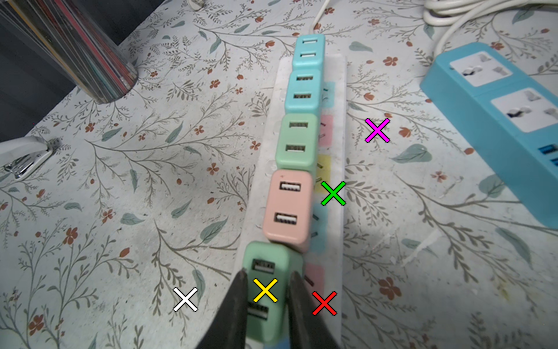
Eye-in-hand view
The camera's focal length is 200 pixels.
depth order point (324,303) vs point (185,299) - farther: Point (185,299).
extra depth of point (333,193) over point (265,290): 6 centimetres.
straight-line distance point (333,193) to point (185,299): 15 centimetres.
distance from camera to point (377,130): 20 centimetres.
